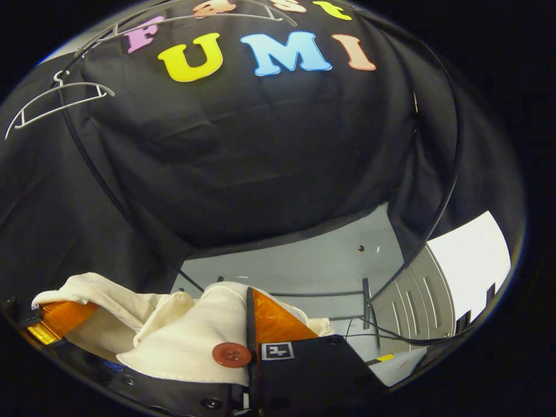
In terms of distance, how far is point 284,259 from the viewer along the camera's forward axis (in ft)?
3.967

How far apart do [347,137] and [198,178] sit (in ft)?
2.615

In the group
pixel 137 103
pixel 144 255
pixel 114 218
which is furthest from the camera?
pixel 144 255

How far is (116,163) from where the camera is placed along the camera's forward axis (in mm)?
673

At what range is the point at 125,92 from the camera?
0.461 m

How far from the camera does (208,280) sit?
46.17 inches

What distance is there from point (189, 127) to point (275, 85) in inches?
17.02

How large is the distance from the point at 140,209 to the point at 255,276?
34.90 inches

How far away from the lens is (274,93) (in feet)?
2.127

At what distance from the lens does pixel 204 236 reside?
3.764 ft

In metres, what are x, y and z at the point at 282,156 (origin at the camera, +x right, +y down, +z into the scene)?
(0.030, -0.283, 0.867)

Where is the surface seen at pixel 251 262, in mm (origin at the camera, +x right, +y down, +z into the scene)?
(-175, 425, 1234)

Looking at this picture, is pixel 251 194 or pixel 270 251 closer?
pixel 251 194

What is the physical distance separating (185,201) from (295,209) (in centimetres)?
64.7

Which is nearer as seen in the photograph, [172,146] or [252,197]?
[172,146]

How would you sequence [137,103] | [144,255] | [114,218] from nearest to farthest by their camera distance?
1. [137,103]
2. [114,218]
3. [144,255]

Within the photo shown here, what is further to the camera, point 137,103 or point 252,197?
point 252,197

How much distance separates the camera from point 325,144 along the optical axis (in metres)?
0.857

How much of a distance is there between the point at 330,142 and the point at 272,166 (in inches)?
12.91

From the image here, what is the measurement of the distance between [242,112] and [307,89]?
1.041ft

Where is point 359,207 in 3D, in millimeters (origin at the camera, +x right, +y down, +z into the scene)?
(582, -10, 1227)

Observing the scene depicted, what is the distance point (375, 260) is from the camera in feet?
3.419

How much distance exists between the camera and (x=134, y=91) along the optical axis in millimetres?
479
